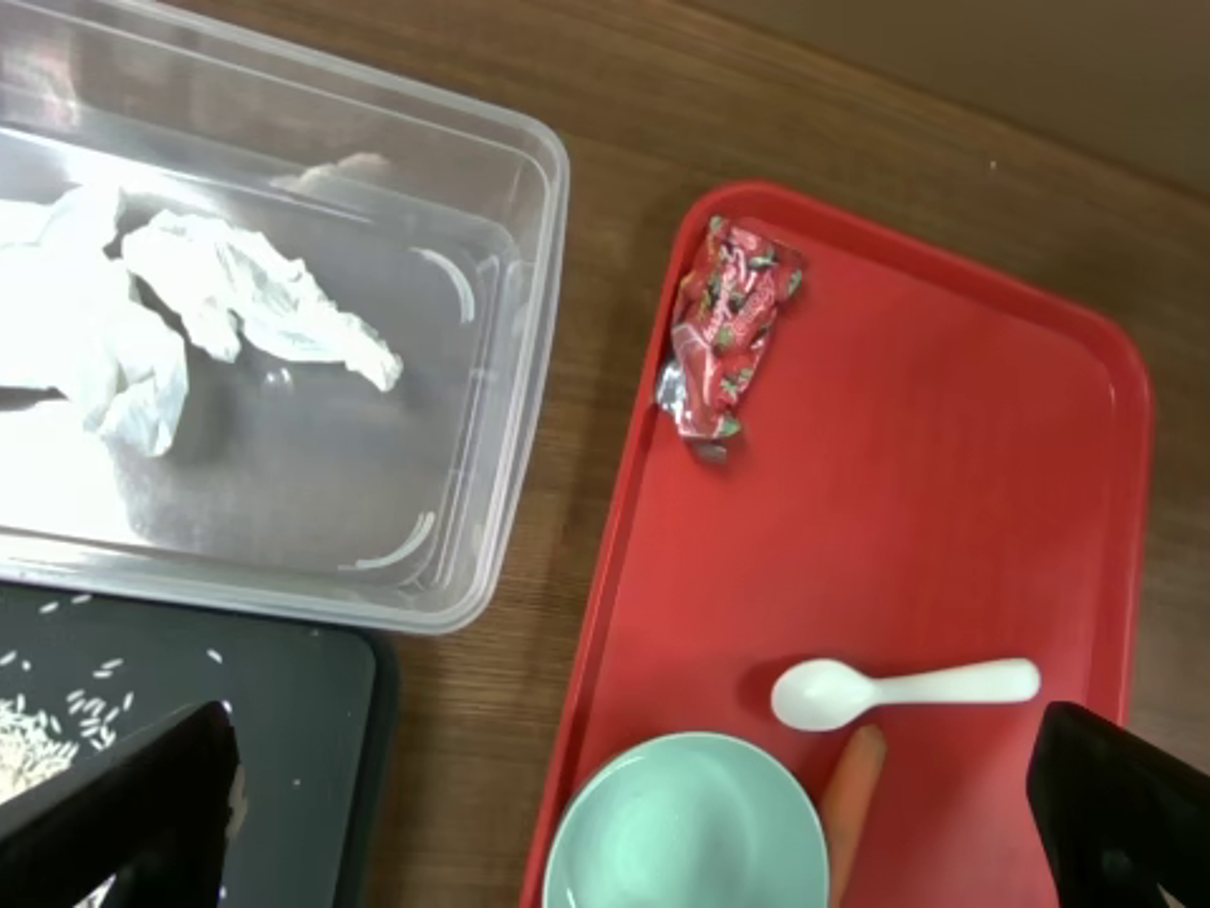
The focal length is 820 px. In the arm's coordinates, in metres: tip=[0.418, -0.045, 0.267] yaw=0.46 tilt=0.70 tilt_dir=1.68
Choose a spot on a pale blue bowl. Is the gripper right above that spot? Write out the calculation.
Pale blue bowl: at (679, 828)
Spot straight below the gripper: (463, 647)
Gap right in the image ≈ 0.095 m
Gap up in the image ≈ -0.077 m
Image right, in the arm's axes = (cos(yaw), sin(yaw)) = (cos(0.46), sin(0.46)) = (0.896, 0.444)
Image up, in the arm's axes = (-sin(yaw), cos(yaw)) = (-0.444, 0.896)
Move = gap right * image right + gap up * image up = 0.095 * (0.896, 0.444) + (-0.077) * (-0.444, 0.896) = (0.119, -0.027) m
New position = tip + move = (0.418, -0.045) + (0.119, -0.027) = (0.537, -0.072) m
Distance to move = sqrt(0.119^2 + (-0.027)^2) = 0.122 m
Lined up (within 0.02 m)? 0.122 >= 0.02, so no
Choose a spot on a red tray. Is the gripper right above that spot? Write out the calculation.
Red tray: at (1019, 455)
Spot straight below the gripper: (463, 647)
Gap right in the image ≈ 0.300 m
Gap up in the image ≈ 0.104 m
Image right, in the arm's axes = (cos(yaw), sin(yaw)) = (cos(0.46), sin(0.46)) = (0.896, 0.444)
Image up, in the arm's axes = (-sin(yaw), cos(yaw)) = (-0.444, 0.896)
Move = gap right * image right + gap up * image up = 0.300 * (0.896, 0.444) + 0.104 * (-0.444, 0.896) = (0.223, 0.226) m
New position = tip + move = (0.418, -0.045) + (0.223, 0.226) = (0.641, 0.181) m
Distance to move = sqrt(0.223^2 + 0.226^2) = 0.317 m
Lined up (within 0.02 m)? 0.317 >= 0.02, so no
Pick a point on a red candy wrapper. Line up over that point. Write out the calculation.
Red candy wrapper: at (729, 331)
Spot straight below the gripper: (463, 647)
Gap right in the image ≈ 0.120 m
Gap up in the image ≈ 0.152 m
Image right, in the arm's axes = (cos(yaw), sin(yaw)) = (cos(0.46), sin(0.46)) = (0.896, 0.444)
Image up, in the arm's axes = (-sin(yaw), cos(yaw)) = (-0.444, 0.896)
Move = gap right * image right + gap up * image up = 0.120 * (0.896, 0.444) + 0.152 * (-0.444, 0.896) = (0.040, 0.189) m
New position = tip + move = (0.418, -0.045) + (0.040, 0.189) = (0.458, 0.144) m
Distance to move = sqrt(0.040^2 + 0.189^2) = 0.193 m
Lined up before moving (within 0.02 m)? 0.193 >= 0.02, so no
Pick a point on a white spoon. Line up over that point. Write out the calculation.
White spoon: at (906, 687)
Spot straight below the gripper: (463, 647)
Gap right in the image ≈ 0.212 m
Gap up in the image ≈ -0.019 m
Image right, in the arm's axes = (cos(yaw), sin(yaw)) = (cos(0.46), sin(0.46)) = (0.896, 0.444)
Image up, in the arm's axes = (-sin(yaw), cos(yaw)) = (-0.444, 0.896)
Move = gap right * image right + gap up * image up = 0.212 * (0.896, 0.444) + (-0.019) * (-0.444, 0.896) = (0.198, 0.077) m
New position = tip + move = (0.418, -0.045) + (0.198, 0.077) = (0.616, 0.032) m
Distance to move = sqrt(0.198^2 + 0.077^2) = 0.212 m
Lined up before moving (within 0.02 m)? 0.212 >= 0.02, so no
